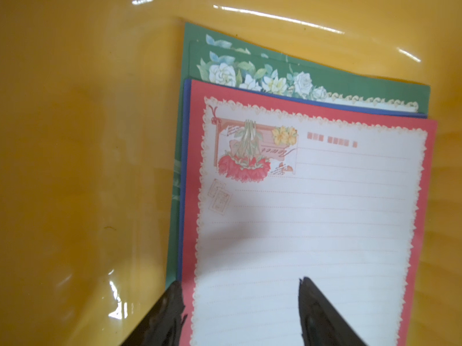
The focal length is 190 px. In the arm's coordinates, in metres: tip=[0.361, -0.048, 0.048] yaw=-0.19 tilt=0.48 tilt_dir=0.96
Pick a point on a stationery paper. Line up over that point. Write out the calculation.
Stationery paper: at (308, 215)
Where the gripper would land: (233, 265)
Offset right in the picture ≈ 0.049 m
Offset up in the picture ≈ 0.027 m
Picture right, in the arm's axes = (cos(yaw), sin(yaw)) = (cos(-0.19), sin(-0.19)) = (0.982, -0.189)
Picture up, in the arm's axes = (-sin(yaw), cos(yaw)) = (0.189, 0.982)
Move = offset right × picture right + offset up × picture up = 0.049 × (0.982, -0.189) + 0.027 × (0.189, 0.982) = (0.053, 0.017) m
New position = tip + move = (0.361, -0.048) + (0.053, 0.017) = (0.414, -0.031) m
Distance to move = √(0.053² + 0.017²) = 0.056 m
Lined up to begin with (within 0.02 m)? 0.056 ≥ 0.02, so no
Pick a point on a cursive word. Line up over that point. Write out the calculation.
Cursive word: at (278, 149)
Where the gripper would land: (233, 265)
Offset right in the picture ≈ 0.027 m
Offset up in the picture ≈ 0.065 m
Picture right, in the arm's axes = (cos(yaw), sin(yaw)) = (cos(-0.19), sin(-0.19)) = (0.982, -0.189)
Picture up, in the arm's axes = (-sin(yaw), cos(yaw)) = (0.189, 0.982)
Move = offset right × picture right + offset up × picture up = 0.027 × (0.982, -0.189) + 0.065 × (0.189, 0.982) = (0.039, 0.059) m
New position = tip + move = (0.361, -0.048) + (0.039, 0.059) = (0.400, 0.011) m
Distance to move = √(0.039² + 0.059²) = 0.071 m
Lined up to begin with (within 0.02 m)? 0.071 ≥ 0.02, so no
